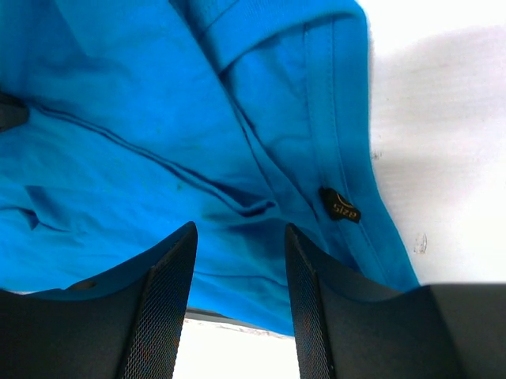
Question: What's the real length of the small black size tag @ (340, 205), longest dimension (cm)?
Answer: Approx. 2.2 cm.

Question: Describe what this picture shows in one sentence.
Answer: A piece of blue fabric, probably a garment, lies rumpled on a white surface, with two black gripper fingers in front of it at the bottom and part of a dark object at the left edge.

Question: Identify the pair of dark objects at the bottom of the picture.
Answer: They are the black fingers of a gripper.

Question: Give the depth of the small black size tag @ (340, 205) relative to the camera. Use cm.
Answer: Approx. 13.8 cm.

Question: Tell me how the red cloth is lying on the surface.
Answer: The cloth is blue, not red; it lies rumpled and folded.

